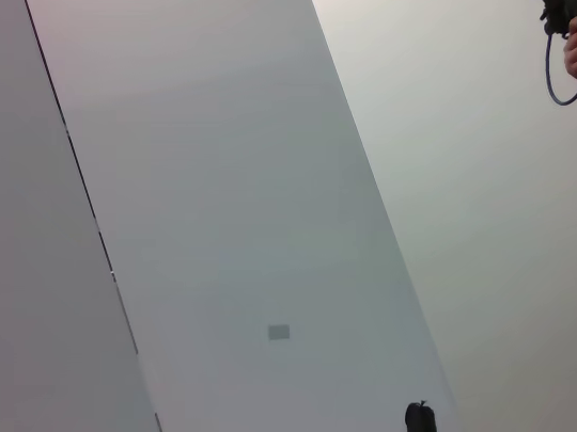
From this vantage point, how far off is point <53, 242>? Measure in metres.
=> about 0.840m
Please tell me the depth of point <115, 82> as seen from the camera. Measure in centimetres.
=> about 96.9cm
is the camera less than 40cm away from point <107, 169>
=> no
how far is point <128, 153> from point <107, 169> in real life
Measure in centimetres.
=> about 3.9cm
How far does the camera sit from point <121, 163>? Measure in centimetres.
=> about 95.1cm
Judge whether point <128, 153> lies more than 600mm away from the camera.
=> yes
